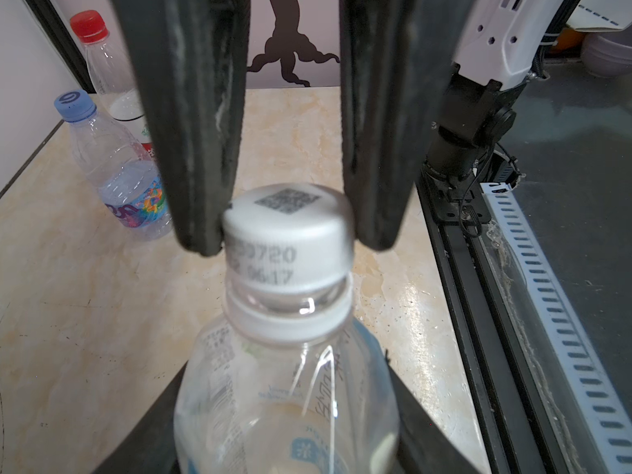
In this photo, the way the red cap at (86, 23) must go, left or right, to reach the white cap at (288, 223) is right.
Judged by distance to the camera, the white cap at (288, 223) versus the red cap at (86, 23) is closer.
Horizontal move in the image needed to bring the white cap at (288, 223) to the blue cap at (76, 107): left.
